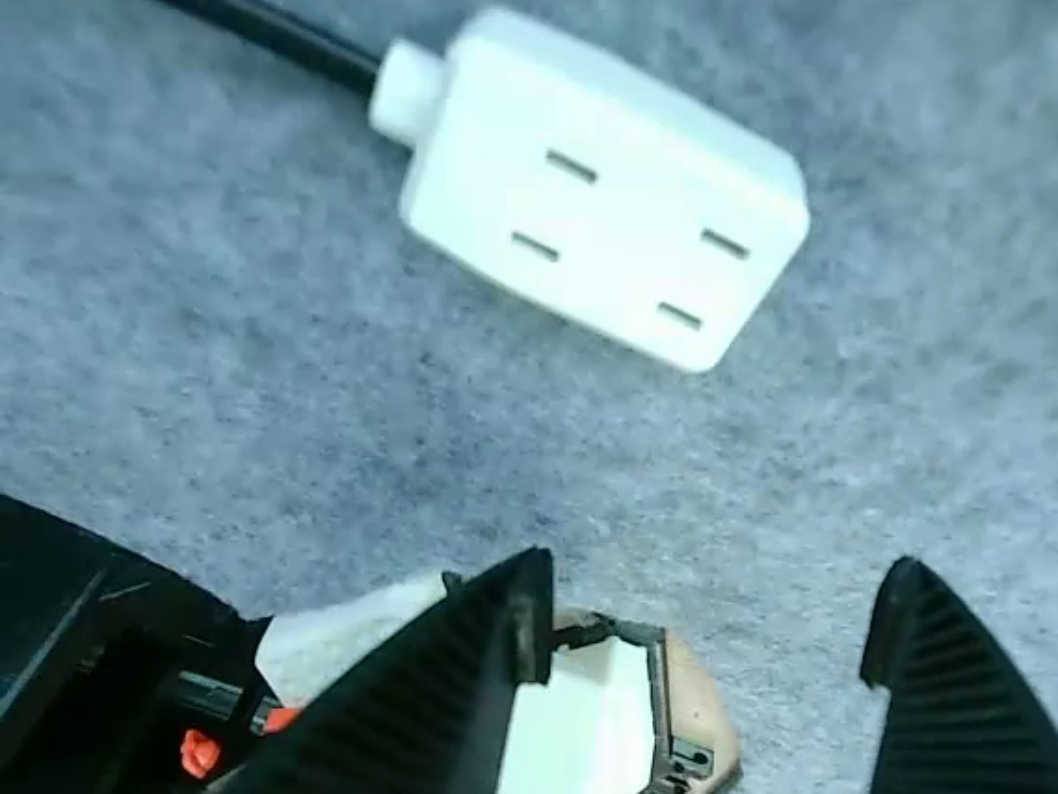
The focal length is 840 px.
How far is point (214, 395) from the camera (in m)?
0.160
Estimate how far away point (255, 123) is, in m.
0.119
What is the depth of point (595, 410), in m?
0.150
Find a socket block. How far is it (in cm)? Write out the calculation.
Pixel: (605, 212)
Edge pixels: (378, 73), (771, 289)
Apparent span = sqrt((771 - 378)^2 + (289 - 73)^2) = 448 px
Real span: about 5.5 cm
Depth = focal length * real span / apparent span = 840 * 5.5 / 448 = 10.3 cm
